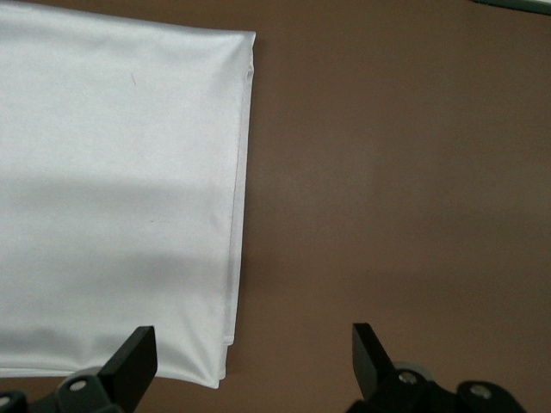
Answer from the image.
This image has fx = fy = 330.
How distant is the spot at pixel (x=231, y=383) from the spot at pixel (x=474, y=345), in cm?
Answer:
28.0
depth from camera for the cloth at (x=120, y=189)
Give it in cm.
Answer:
32.5
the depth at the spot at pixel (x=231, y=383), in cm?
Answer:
34.9
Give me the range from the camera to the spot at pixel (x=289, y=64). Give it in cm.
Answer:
34.2
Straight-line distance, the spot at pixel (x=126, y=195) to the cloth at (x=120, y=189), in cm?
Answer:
0.8
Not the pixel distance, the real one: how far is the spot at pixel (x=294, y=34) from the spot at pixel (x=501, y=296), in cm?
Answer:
37.4
